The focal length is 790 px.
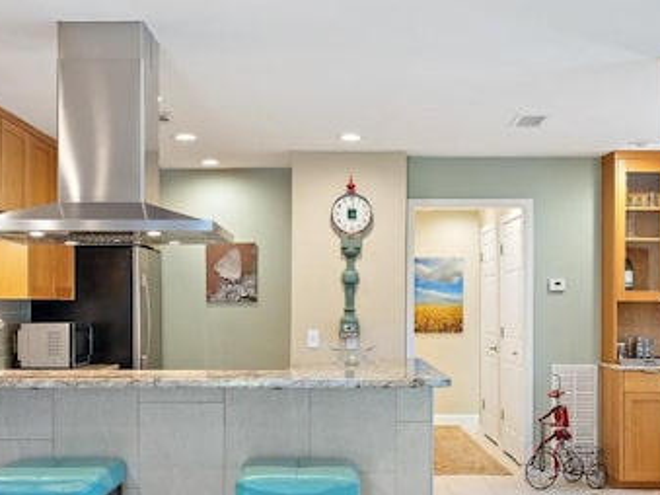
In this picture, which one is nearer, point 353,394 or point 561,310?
point 353,394

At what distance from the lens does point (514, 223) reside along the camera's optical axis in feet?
21.9

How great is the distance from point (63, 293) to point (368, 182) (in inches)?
92.2

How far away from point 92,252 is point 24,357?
99 centimetres

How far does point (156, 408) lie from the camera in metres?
2.88

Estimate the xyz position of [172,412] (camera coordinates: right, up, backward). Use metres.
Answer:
(-0.58, -0.61, -2.88)

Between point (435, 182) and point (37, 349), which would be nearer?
point (37, 349)

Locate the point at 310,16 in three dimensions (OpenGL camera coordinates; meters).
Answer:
(-0.07, 0.88, -3.11)

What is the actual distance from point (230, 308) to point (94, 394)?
357 centimetres

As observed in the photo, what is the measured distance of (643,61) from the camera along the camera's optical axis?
3.68 meters

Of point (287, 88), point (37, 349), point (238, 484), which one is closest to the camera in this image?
point (238, 484)

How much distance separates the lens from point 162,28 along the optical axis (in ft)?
10.7

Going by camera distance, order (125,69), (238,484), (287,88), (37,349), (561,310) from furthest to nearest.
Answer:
(561,310)
(37,349)
(287,88)
(125,69)
(238,484)

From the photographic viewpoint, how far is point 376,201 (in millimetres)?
5940

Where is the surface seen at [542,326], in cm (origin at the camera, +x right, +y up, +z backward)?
(167, -62, -612)

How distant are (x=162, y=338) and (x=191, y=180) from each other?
1.32 m

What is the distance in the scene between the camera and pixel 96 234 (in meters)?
3.28

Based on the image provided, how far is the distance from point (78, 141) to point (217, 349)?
11.5 ft

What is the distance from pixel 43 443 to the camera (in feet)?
9.39

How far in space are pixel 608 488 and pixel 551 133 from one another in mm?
2652

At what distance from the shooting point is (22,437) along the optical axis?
2.86m

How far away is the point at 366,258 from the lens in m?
5.91

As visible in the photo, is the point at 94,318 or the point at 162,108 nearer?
the point at 162,108
